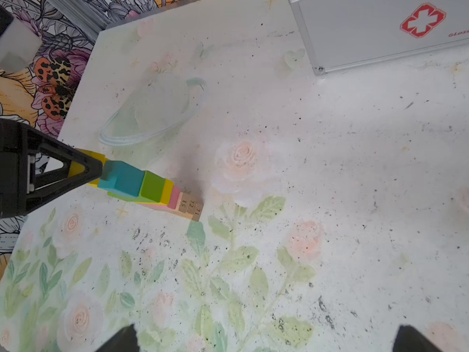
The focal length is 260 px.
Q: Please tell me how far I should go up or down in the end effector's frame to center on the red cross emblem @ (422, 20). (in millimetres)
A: up 113
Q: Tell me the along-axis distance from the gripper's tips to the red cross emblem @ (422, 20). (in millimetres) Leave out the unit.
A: 257
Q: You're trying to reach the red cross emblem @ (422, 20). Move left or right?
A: right
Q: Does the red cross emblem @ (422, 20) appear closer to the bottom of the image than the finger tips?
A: no
